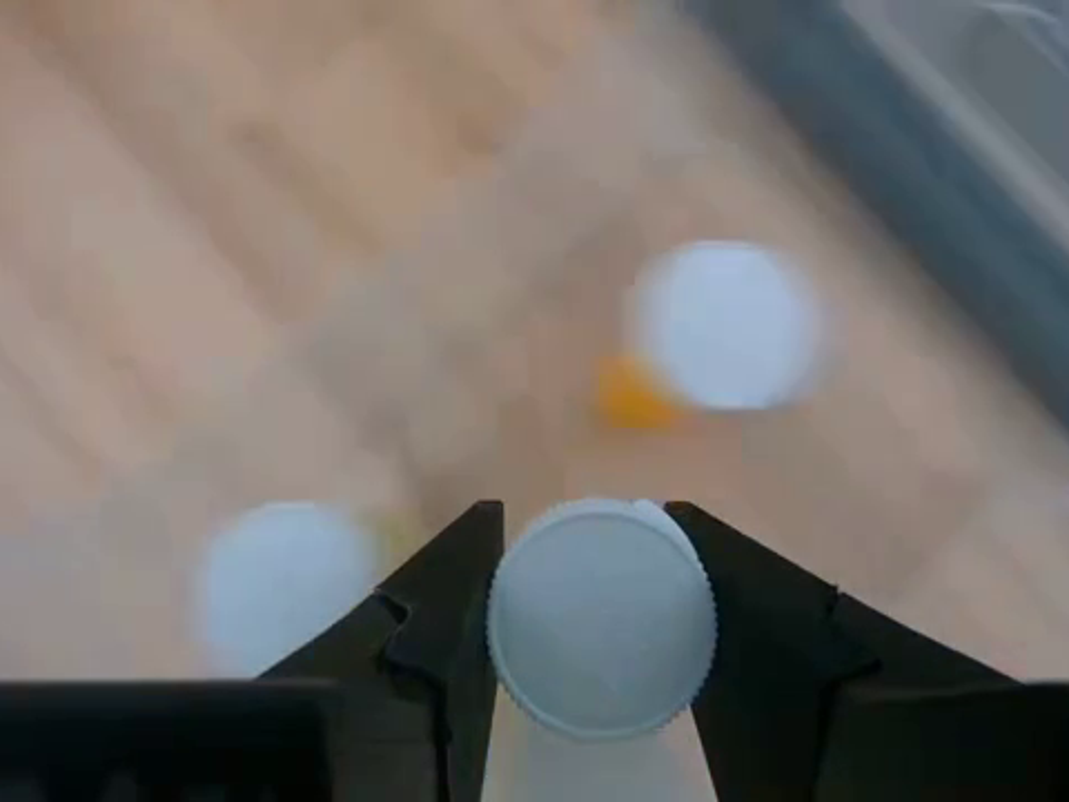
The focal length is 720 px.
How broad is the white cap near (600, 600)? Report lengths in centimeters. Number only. 2.2
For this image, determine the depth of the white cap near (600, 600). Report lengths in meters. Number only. 0.068
